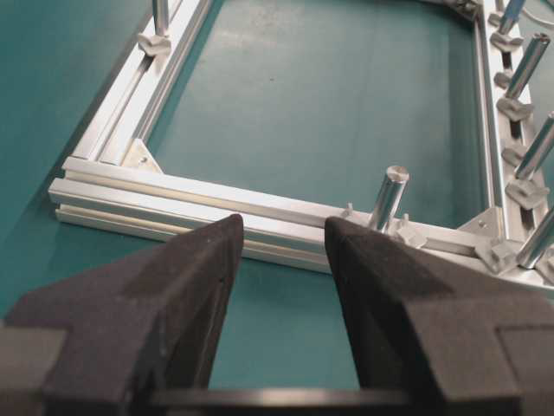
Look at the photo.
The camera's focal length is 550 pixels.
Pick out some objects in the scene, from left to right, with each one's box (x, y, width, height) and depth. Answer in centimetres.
- aluminum frame: [49, 0, 505, 298]; 34.4 cm
- metal clamp: [340, 203, 27, 23]; 33.8 cm
- metal rod: [368, 166, 41, 66]; 29.1 cm
- metal clamp: [390, 213, 38, 36]; 33.2 cm
- metal clamp: [475, 237, 46, 38]; 32.5 cm
- metal clamp: [487, 11, 16, 16]; 48.2 cm
- metal clamp: [490, 32, 34, 21]; 46.4 cm
- metal clamp: [493, 69, 20, 20]; 43.6 cm
- metal clamp: [501, 143, 26, 24]; 38.6 cm
- metal rod: [506, 33, 45, 66]; 37.6 cm
- metal clamp: [506, 179, 44, 32]; 36.1 cm
- metal rod: [515, 112, 39, 68]; 34.4 cm
- metal rod: [517, 207, 37, 62]; 31.4 cm
- metal clamp: [535, 245, 19, 40]; 32.3 cm

